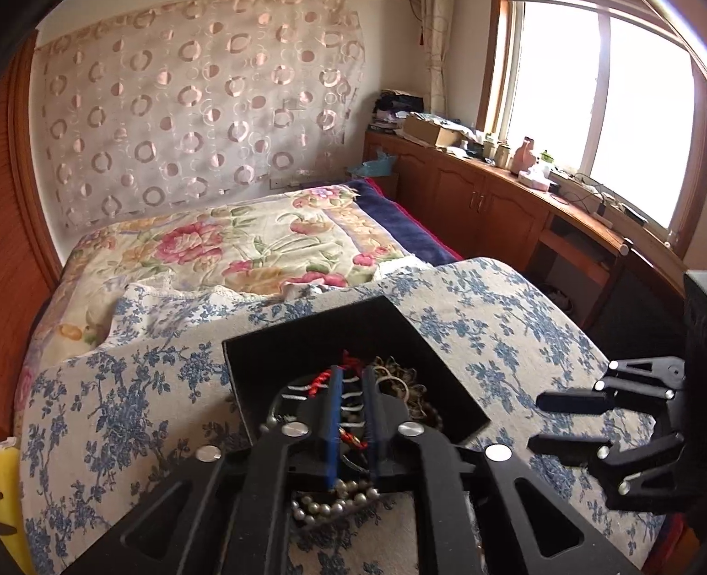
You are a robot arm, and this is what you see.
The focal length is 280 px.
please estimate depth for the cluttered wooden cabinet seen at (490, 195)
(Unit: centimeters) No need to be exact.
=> 126 cm
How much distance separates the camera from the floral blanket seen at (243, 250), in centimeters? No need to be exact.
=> 89 cm
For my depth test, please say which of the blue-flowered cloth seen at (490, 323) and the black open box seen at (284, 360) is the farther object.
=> the blue-flowered cloth
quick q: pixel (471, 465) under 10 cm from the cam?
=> yes
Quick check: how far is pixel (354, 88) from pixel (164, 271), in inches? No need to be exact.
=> 71 in
